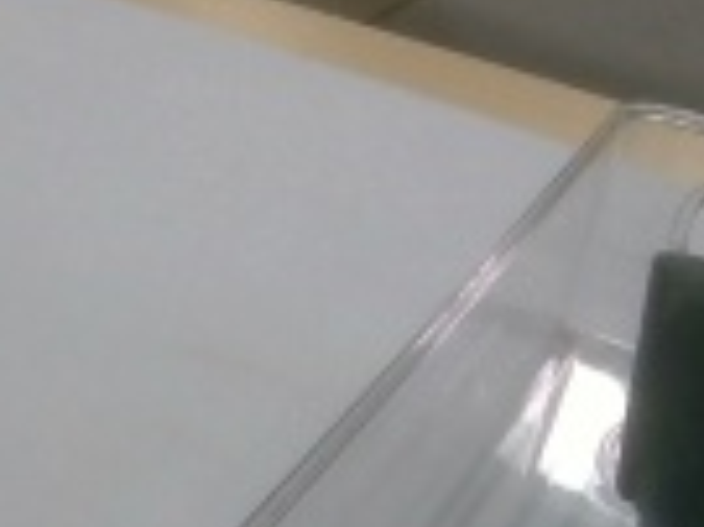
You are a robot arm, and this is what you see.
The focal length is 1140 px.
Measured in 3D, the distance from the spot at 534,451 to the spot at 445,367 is 8 cm.
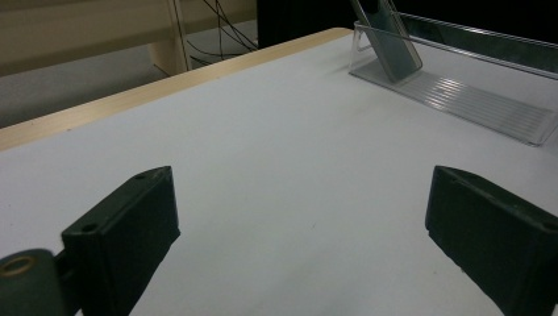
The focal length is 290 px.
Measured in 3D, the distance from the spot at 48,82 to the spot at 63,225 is 219 cm.
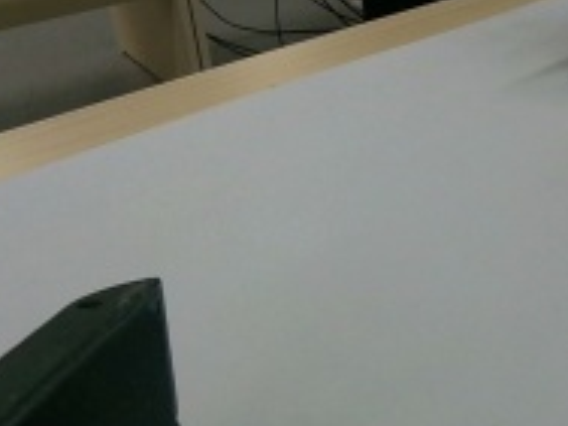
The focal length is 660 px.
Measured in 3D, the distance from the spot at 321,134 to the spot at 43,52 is 214 cm.
